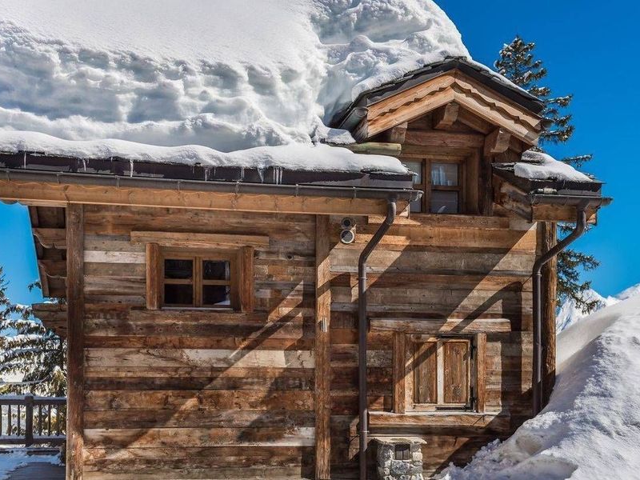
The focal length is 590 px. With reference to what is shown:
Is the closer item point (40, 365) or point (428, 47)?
point (428, 47)

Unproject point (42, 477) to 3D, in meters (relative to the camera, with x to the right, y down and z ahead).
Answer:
(-4.12, 3.53, 8.53)

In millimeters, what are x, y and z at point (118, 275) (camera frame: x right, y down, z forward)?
(-2575, 455, 7396)

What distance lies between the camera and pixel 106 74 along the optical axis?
7.60 meters

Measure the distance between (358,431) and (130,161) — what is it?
4692mm

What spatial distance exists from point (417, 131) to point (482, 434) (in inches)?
179

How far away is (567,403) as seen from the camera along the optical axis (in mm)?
8416

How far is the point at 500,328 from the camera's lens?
8715 millimetres

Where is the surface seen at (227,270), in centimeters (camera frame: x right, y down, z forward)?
(-127, 41, 798)

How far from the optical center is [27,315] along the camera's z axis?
2443 cm

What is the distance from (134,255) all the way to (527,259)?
5.66 m

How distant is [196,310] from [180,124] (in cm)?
242

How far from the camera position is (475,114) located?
349 inches

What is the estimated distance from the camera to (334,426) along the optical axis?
8092 mm

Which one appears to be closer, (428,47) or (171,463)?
(171,463)

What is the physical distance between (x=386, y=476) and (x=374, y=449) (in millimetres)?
387

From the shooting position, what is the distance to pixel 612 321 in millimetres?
10393

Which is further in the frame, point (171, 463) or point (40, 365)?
point (40, 365)

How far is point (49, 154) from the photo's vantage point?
6.43 meters

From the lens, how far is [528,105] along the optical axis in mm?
8657

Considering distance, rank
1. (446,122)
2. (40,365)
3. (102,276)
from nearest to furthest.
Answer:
(102,276), (446,122), (40,365)

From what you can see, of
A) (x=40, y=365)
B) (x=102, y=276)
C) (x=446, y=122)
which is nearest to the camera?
(x=102, y=276)

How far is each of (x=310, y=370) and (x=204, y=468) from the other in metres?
1.86
